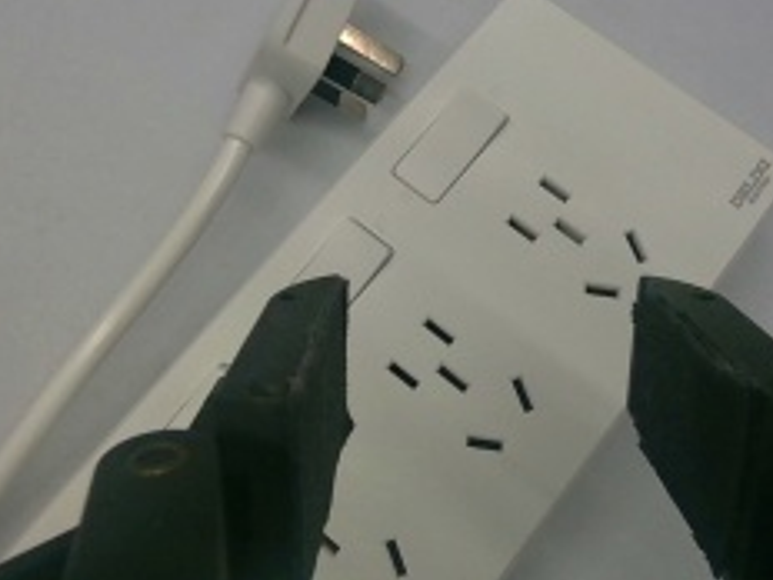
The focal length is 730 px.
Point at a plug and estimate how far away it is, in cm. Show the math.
Location: (321, 58)
Edges: (267, 37), (379, 97)
Span in pixels = √((379 - 267)² + (97 - 37)²) = 127 px
Real span ≈ 3.3 cm
Depth = focal length × real span / span in pixels = 730 × 3.3 / 127 = 19.0 cm
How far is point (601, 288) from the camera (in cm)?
16.6
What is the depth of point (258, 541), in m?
0.070
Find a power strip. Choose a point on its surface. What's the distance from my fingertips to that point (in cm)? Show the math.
Where the fingertips would meet: at (482, 331), depth ≈ 11.2 cm
Power strip: at (551, 181), depth ≈ 17.2 cm
Forward = object depth - fingertip depth = 17.2 - 11.2 = 6.0 cm
Right of the fingertips ≈ 2.1 cm
Down from the fingertips ≈ -3.2 cm
Straight-line distance = √(forward² + right² + down²) = √(6.0² + 2.1² + (-3.2)²) = 7.1 cm
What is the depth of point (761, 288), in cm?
19.0
